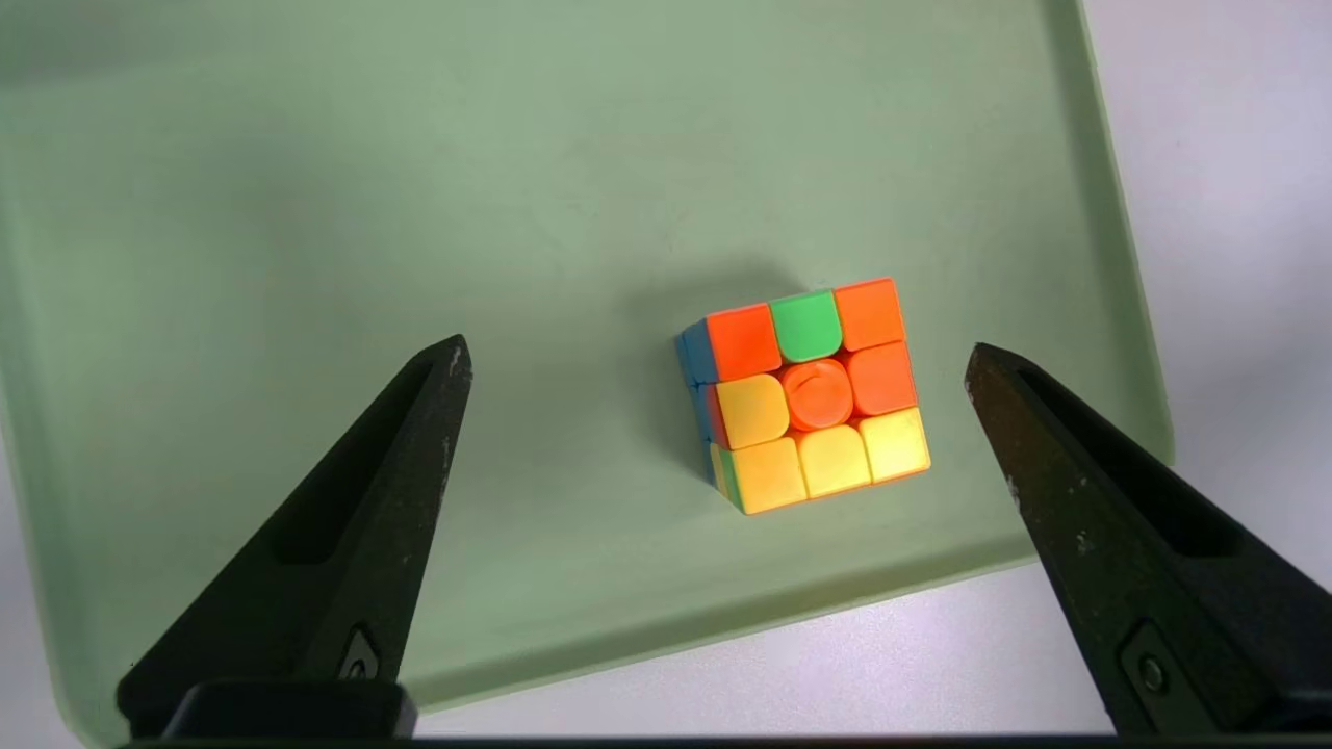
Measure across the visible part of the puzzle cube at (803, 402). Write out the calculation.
Real span ≈ 5.4 cm
Endpoints: (781, 299), (824, 495)
Span in the image = sqrt((824 - 781)^2 + (495 - 299)^2) = 201 px
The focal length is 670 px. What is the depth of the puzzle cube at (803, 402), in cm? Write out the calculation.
Distance from the camera = focal length * real span / span in the image = 670 * 5.4 / 201 = 18.0 cm
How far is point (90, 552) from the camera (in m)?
0.215
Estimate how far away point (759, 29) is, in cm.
24.2
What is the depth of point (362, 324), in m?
0.225
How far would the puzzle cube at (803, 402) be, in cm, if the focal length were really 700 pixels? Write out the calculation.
Distance from the camera = focal length * real span / span in the image = 700 * 5.4 / 201 = 18.8 cm
